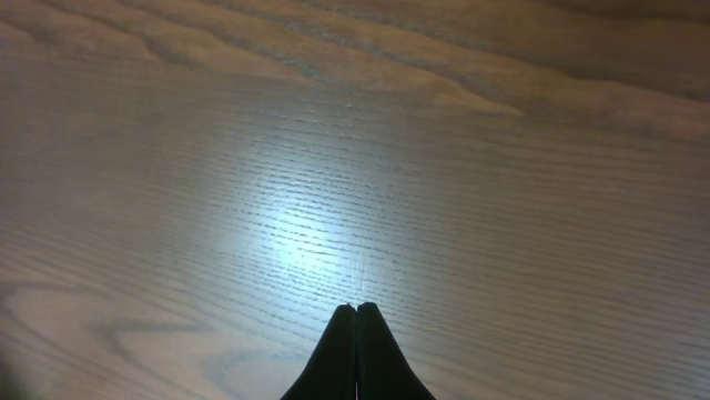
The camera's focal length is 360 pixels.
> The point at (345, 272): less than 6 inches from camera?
nope
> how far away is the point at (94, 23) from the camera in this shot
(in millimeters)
208 millimeters
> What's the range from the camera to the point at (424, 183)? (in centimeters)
19.4 centimeters
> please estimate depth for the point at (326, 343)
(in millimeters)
70 millimeters
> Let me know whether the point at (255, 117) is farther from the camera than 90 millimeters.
yep
